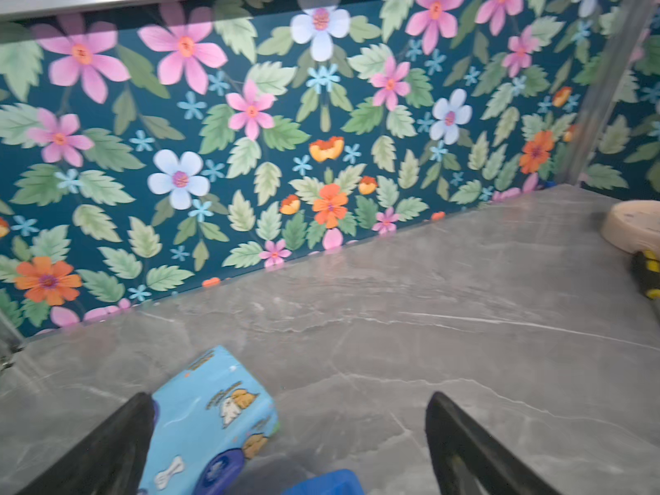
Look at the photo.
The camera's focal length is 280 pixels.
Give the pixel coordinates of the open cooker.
Not in view.

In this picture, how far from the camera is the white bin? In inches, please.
No white bin visible.

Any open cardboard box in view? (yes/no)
No.

Depth to the patterned blue pack, please. In inches, please.
9.5 inches.

Tell me the distance between point column 447, row 60 and point column 404, row 234. In inches, please.
11.4 inches.

